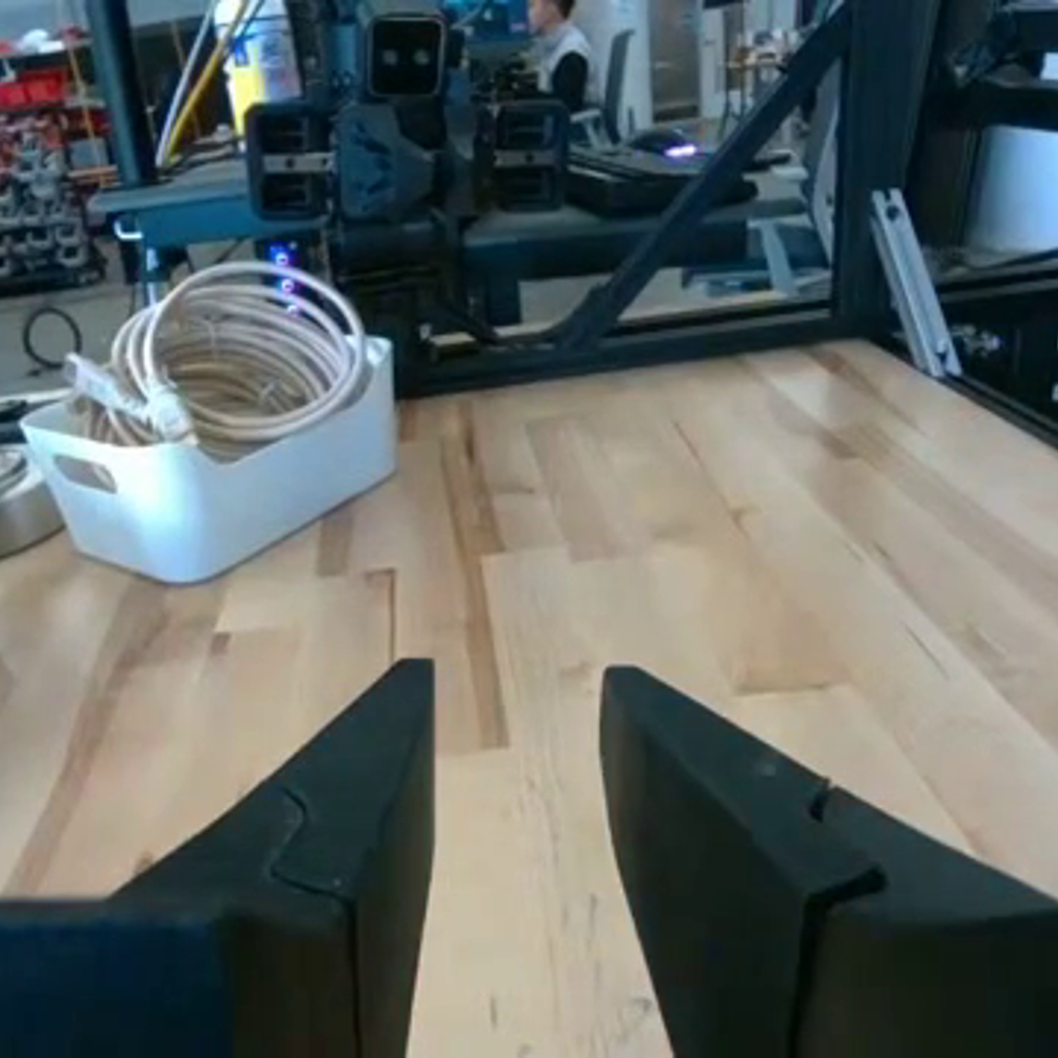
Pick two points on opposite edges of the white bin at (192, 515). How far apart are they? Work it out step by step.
Actual span: about 18.9 cm
Edges: (58, 506), (395, 437)
Apparent span = sqrt((395 - 58)^2 + (506 - 437)^2) = 344 px
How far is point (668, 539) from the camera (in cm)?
48.1
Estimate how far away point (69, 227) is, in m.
3.77
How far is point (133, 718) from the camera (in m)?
0.39
